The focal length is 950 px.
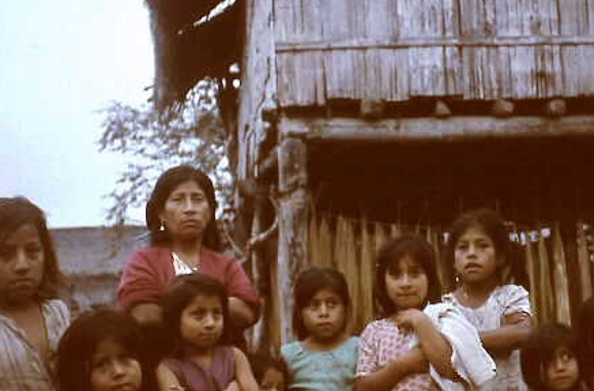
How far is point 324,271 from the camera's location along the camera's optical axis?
3.41 meters

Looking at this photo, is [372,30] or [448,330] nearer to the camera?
[448,330]

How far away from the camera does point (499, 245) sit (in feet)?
12.2

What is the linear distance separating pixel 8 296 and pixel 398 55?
5.55 metres

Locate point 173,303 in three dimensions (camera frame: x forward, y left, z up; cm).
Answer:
(313, 41, -35)

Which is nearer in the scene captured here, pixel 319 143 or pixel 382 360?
pixel 382 360

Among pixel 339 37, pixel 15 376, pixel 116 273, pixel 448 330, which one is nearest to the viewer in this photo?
pixel 15 376

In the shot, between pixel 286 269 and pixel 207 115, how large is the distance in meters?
12.2

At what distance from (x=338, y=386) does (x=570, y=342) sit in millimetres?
856

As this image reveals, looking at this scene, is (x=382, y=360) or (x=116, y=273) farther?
(x=116, y=273)

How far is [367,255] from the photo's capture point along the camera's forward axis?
8.00 metres

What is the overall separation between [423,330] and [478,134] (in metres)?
4.93

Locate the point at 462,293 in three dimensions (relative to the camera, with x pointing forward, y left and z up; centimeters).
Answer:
(378, -66, -39)

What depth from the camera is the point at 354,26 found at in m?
7.99

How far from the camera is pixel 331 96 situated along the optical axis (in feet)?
25.8

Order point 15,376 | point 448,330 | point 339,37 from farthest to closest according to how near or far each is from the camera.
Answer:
point 339,37, point 448,330, point 15,376

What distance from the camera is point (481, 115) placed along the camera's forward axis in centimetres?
807

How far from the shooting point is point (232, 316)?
338cm

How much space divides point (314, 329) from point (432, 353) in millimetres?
441

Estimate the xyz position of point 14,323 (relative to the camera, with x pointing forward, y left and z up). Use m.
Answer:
(2.88, 0.85, -0.39)

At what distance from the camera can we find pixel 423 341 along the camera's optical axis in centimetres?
330

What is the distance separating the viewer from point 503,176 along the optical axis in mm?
10082

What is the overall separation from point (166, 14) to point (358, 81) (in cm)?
406
